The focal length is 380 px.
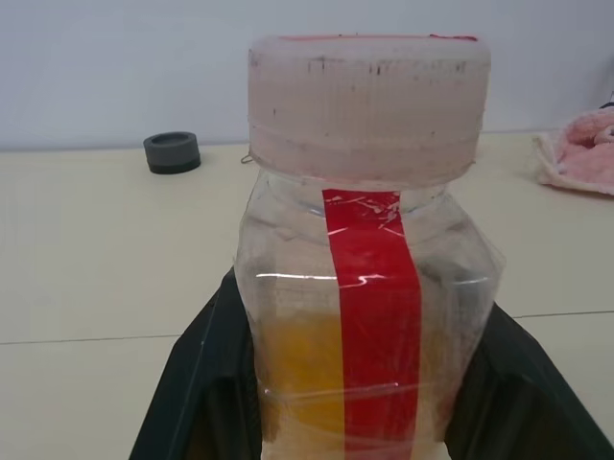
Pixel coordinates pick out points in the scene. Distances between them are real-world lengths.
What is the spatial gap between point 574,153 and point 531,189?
99mm

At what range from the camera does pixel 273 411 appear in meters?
0.066

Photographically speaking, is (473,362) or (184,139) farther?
(184,139)

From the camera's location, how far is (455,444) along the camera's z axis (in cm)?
6.8

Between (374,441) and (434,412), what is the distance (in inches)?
0.46

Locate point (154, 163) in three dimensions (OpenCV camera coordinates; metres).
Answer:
(-0.181, -0.081, 0.439)

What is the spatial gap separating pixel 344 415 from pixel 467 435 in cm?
2.2

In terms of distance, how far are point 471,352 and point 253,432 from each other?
0.040 m

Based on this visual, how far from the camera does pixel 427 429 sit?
0.220ft

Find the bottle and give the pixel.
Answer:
[365, 241]

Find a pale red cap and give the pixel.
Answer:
(368, 104)

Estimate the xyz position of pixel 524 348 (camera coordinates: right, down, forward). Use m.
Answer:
(0.037, 0.020, 0.065)

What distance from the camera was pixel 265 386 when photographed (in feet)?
0.214

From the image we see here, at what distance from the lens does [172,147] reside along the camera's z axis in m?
0.435

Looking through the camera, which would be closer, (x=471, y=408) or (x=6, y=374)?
(x=471, y=408)

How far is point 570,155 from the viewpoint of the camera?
42.7 cm

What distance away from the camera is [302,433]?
6.6cm

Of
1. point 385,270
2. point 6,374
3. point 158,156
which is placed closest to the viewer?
point 385,270

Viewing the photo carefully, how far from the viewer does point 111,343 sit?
0.716 feet
